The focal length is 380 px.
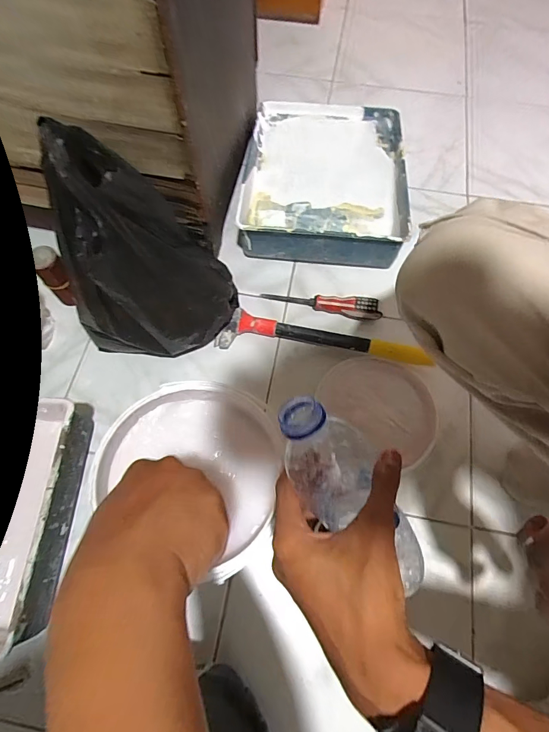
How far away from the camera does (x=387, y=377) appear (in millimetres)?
583

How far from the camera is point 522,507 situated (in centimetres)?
50.8

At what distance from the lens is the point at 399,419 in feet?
1.836

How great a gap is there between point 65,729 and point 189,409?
0.972 ft

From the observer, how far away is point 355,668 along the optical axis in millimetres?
203

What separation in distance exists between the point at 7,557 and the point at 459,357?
0.596m

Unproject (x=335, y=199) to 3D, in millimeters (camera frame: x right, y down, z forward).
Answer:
(114, -312, 716)

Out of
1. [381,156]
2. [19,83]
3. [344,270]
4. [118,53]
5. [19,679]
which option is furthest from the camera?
[381,156]

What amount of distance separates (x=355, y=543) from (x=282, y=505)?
0.064m

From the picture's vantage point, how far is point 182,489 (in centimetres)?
24.7

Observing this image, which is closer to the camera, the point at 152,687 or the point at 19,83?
the point at 152,687

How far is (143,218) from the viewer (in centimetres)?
45.8

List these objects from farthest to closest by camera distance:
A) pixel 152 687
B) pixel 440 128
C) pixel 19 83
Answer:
pixel 440 128, pixel 19 83, pixel 152 687

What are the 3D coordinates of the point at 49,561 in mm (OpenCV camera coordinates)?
(-275, 238, 466)

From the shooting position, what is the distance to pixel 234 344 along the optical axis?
2.000 ft

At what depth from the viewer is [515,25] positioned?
0.962m

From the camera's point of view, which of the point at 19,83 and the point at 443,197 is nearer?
the point at 19,83

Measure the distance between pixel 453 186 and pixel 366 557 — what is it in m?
0.772

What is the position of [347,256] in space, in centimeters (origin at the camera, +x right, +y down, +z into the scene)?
(12.3, -18.5, 64.5)

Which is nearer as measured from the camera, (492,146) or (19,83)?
(19,83)

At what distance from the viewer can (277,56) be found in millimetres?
897

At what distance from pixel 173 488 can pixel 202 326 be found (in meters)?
0.349

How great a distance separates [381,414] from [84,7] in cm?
55.5
